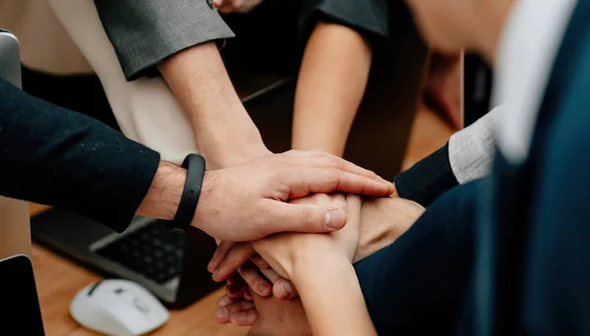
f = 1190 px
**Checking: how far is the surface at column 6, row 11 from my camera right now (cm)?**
approximately 122 centimetres

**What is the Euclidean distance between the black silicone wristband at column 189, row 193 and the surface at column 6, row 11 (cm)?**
approximately 31 centimetres

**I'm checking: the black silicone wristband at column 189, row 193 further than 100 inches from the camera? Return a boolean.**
false

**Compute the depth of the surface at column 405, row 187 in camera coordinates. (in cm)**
approximately 115 centimetres

